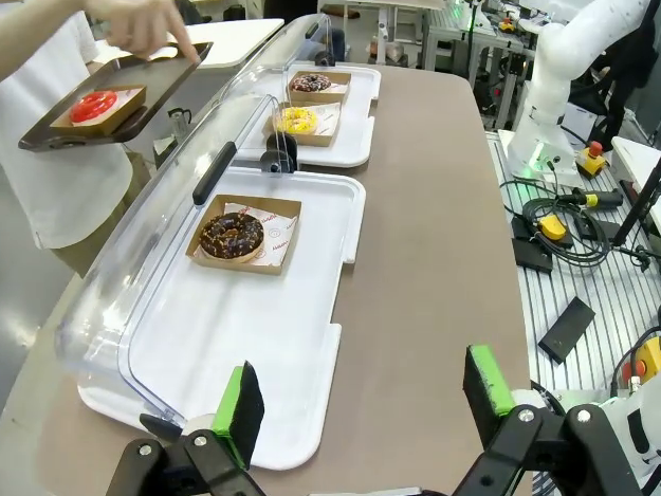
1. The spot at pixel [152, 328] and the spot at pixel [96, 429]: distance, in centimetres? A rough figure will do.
15 centimetres
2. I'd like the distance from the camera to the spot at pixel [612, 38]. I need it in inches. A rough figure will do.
24 inches
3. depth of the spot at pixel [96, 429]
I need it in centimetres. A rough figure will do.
37 centimetres
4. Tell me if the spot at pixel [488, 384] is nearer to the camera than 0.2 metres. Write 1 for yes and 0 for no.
1
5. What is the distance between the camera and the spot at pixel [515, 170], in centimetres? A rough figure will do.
92 centimetres
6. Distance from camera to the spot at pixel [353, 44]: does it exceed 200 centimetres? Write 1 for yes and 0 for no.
1
